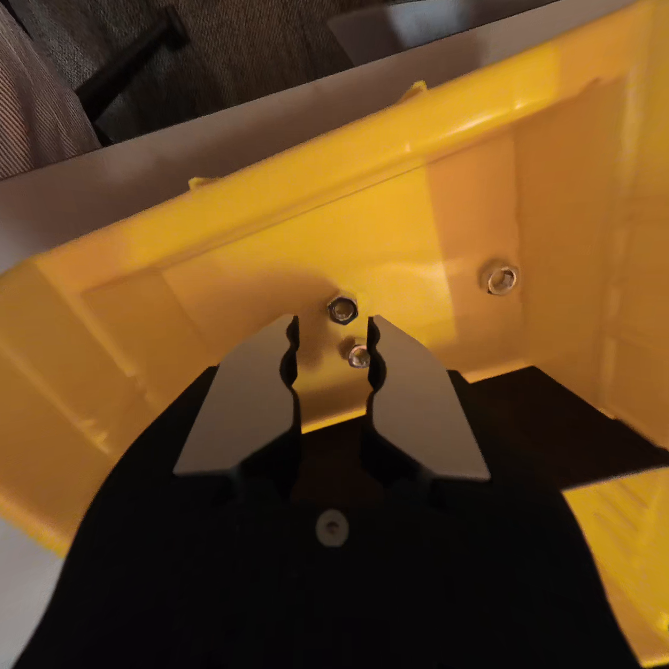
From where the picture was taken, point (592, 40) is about 3.0 in away.
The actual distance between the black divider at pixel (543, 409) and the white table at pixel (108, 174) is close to 9.5 in.
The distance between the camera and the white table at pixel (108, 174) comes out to 5.0 in.
